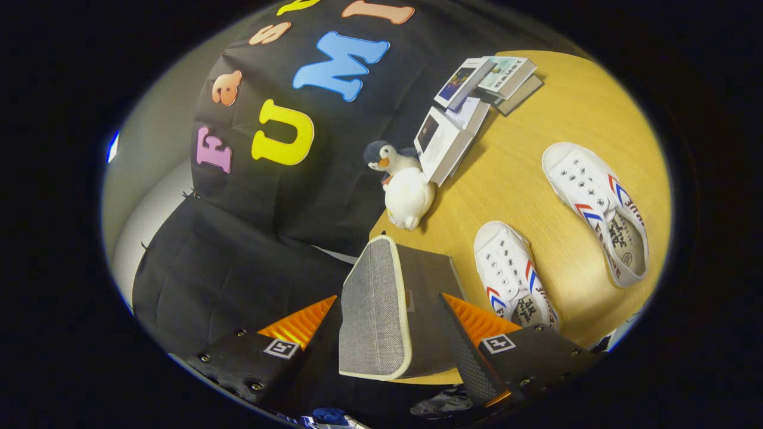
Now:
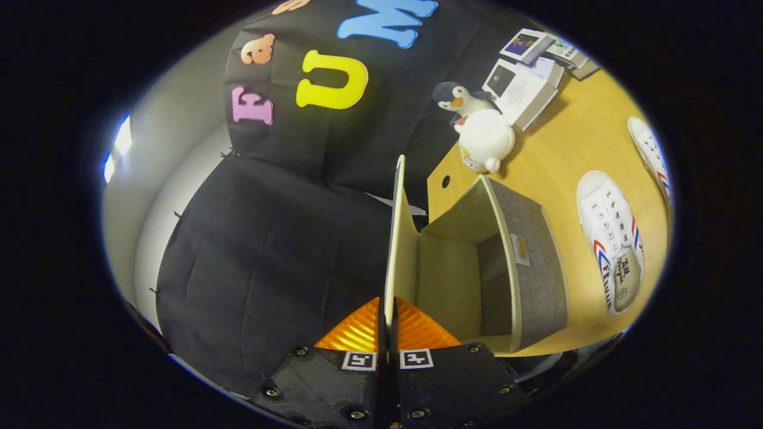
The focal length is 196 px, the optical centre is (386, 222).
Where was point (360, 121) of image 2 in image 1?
[307, 176]
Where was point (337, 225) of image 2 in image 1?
[285, 275]
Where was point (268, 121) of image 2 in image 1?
[226, 169]
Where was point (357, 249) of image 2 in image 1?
[305, 298]
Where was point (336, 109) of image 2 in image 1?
[285, 164]
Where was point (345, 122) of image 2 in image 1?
[293, 177]
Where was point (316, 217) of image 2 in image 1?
[266, 266]
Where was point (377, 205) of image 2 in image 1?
[324, 258]
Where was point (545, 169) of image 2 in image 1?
[458, 221]
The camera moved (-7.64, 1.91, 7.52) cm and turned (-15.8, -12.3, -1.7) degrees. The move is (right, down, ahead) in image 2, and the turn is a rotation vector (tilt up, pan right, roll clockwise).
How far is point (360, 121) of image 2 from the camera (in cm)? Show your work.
In image 1: (307, 176)
Lens distortion: too large to triangulate
Depth by eye ~ 74.9 cm
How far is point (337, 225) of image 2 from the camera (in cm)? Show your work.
In image 1: (285, 275)
Lens distortion: too large to triangulate
Depth by eye ~ 98.7 cm
